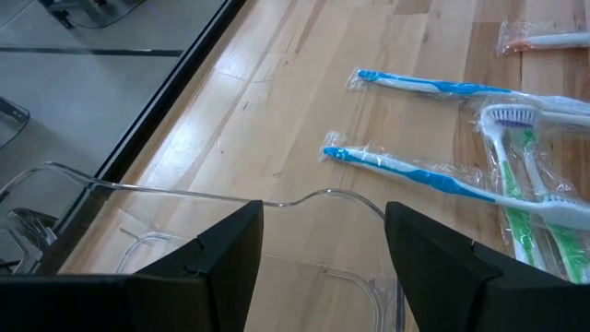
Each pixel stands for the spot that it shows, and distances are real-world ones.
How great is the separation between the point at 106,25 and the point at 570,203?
3.824m

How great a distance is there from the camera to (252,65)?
0.370 metres

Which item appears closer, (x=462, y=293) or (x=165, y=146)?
(x=462, y=293)

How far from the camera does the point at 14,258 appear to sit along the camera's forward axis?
0.272 m

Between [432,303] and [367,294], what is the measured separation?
130mm

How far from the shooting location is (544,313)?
46 mm

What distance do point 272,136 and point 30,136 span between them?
2.855 meters

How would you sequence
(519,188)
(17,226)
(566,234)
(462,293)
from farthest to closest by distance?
(17,226)
(519,188)
(566,234)
(462,293)

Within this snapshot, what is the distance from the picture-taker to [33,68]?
9.657ft

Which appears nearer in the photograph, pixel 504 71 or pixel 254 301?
pixel 254 301

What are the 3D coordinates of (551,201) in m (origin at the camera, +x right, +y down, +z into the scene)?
(0.147, 0.019, 0.170)

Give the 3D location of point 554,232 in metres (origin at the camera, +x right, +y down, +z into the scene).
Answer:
(0.148, 0.037, 0.170)

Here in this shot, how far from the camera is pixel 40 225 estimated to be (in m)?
0.294

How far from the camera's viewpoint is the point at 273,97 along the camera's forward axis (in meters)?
0.328

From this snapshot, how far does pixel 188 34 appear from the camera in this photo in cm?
241.3

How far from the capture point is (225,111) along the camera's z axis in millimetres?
338

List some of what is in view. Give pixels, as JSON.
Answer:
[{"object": "clear bin", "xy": [306, 201]}]

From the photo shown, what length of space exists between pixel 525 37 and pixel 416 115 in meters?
0.130
